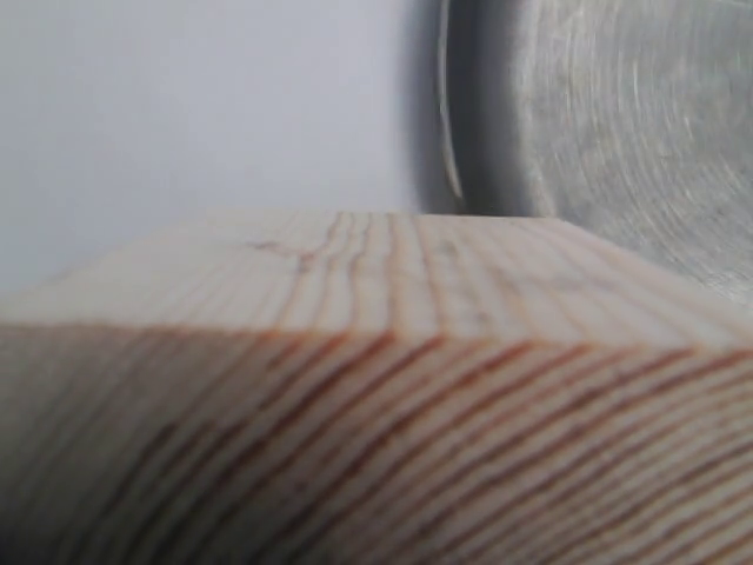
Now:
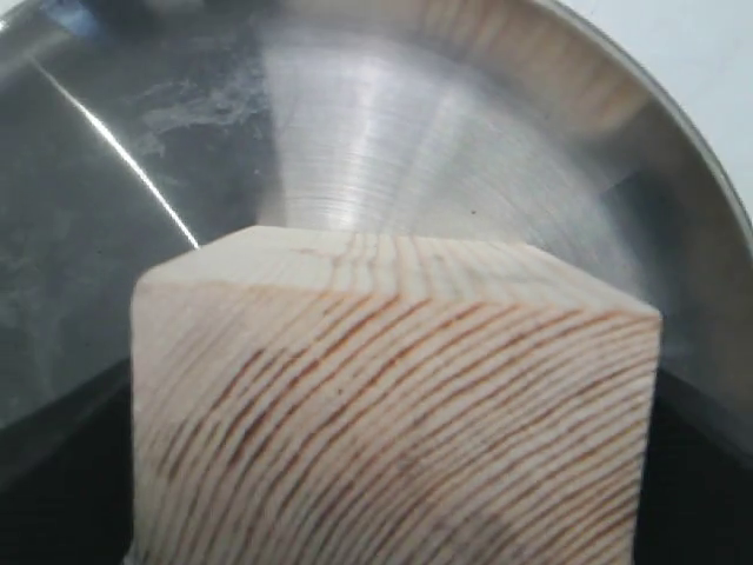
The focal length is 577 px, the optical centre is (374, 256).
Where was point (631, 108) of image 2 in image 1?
out of view
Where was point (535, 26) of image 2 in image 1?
out of view
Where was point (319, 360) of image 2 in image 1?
moved
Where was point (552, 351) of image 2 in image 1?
moved
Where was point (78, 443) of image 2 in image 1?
on the gripper
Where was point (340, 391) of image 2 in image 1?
moved
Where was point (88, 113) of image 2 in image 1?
out of view
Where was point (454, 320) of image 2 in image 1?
moved
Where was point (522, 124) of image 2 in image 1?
out of view
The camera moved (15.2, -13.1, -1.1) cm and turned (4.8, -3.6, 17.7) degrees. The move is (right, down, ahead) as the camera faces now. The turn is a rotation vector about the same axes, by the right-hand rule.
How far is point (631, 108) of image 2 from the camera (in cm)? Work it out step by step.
Match in image 1: out of view, so can't triangulate
Estimated depth: about 14.7 cm
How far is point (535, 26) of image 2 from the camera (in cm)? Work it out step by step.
Match in image 1: out of view, so can't triangulate
Estimated depth: about 14.5 cm
